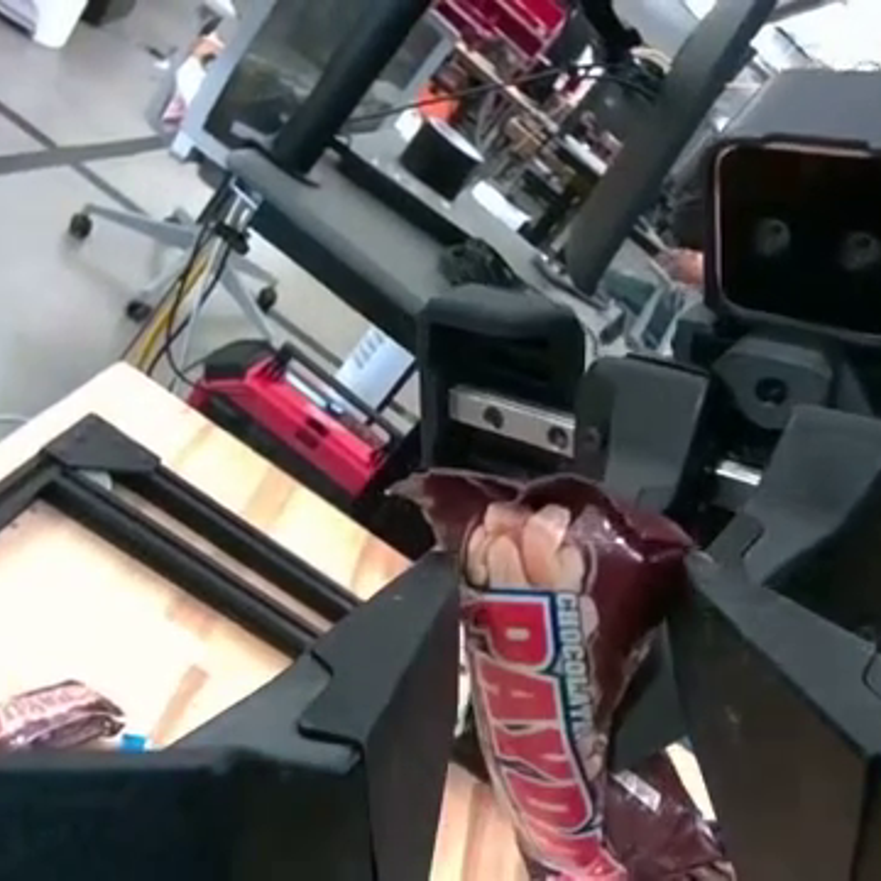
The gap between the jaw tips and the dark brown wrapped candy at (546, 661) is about 0.013m.
